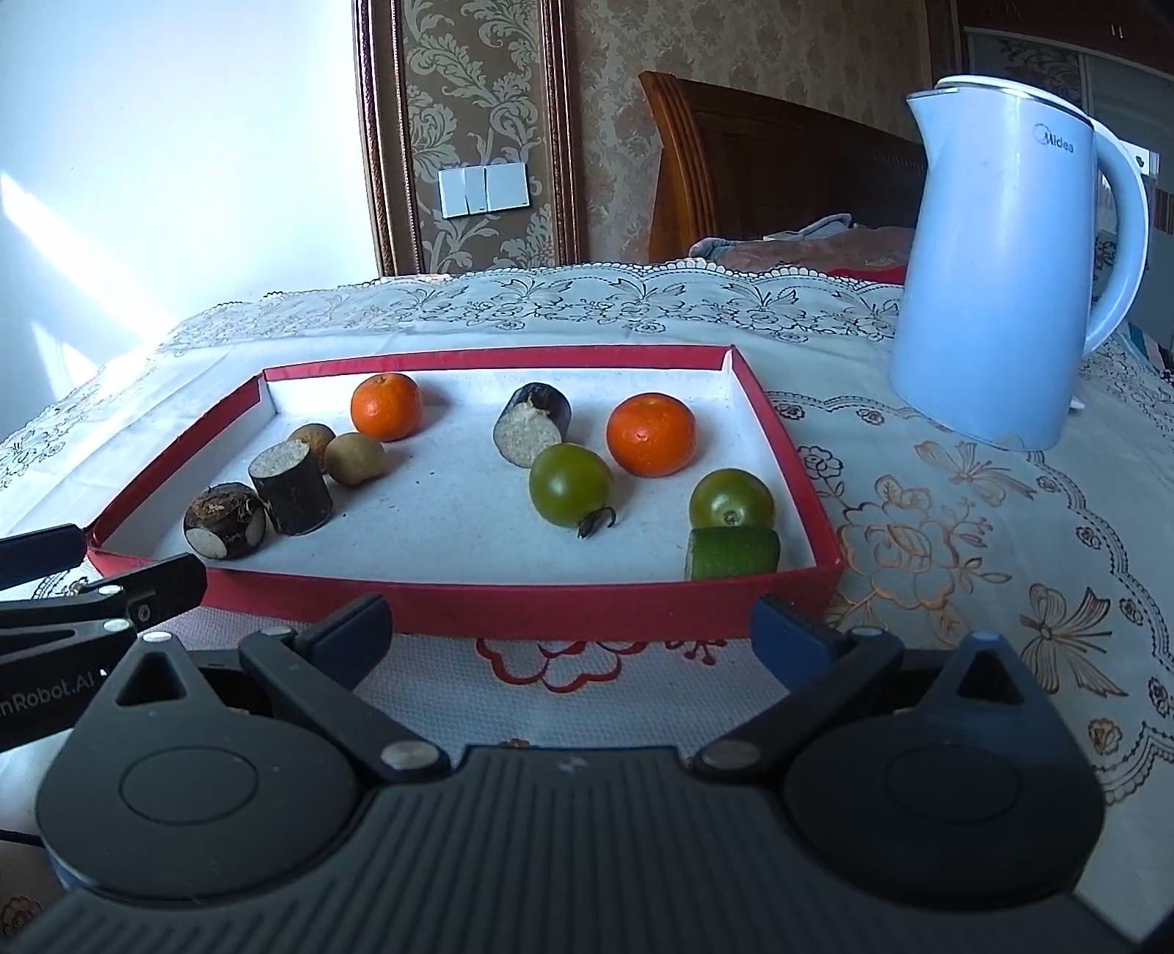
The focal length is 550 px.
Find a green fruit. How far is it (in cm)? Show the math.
Position in the image: (727, 498)
Opposite edges: (690, 498), (772, 497)
Size in the image = √((772 − 690)² + (498 − 497)²) = 82 px
True size ≈ 3.2 cm
Distance = focal length × true size / size in the image = 550 × 3.2 / 82 = 21.5 cm
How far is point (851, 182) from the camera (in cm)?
142.5
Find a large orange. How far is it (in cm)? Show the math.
Position in the image: (650, 428)
Opposite edges: (606, 434), (695, 434)
Size in the image = 695 − 606 = 89 px
True size ≈ 4.2 cm
Distance = focal length × true size / size in the image = 550 × 4.2 / 89 = 26.0 cm
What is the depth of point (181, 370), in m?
0.466
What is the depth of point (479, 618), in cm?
17.3
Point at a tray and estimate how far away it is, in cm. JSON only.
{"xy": [446, 534], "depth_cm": 23.1}
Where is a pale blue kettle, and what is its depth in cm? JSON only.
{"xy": [996, 326], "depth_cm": 24.8}
